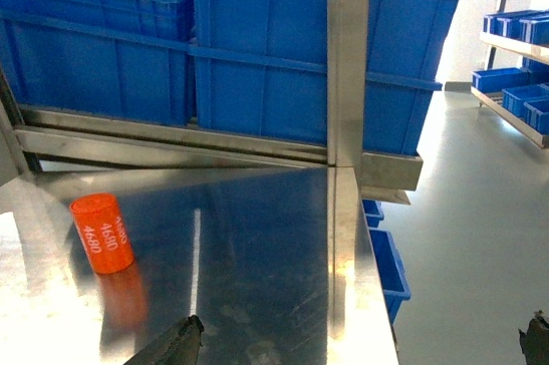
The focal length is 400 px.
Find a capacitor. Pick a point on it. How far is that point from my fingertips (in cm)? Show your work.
Where the fingertips would meet: at (357, 328), depth: about 10.1 cm
Capacitor: at (101, 233), depth: about 44.6 cm
Ahead = object depth - fingertip depth = 44.6 - 10.1 = 34.5 cm
Right of the fingertips: about -25.4 cm
Down from the fingertips: about -2.8 cm
Straight-line distance = sqrt(ahead^2 + right^2 + down^2) = sqrt(34.5^2 + (-25.4)^2 + (-2.8)^2) = 42.9 cm
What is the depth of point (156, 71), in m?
0.802
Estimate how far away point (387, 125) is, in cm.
81.2
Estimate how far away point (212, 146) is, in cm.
79.2
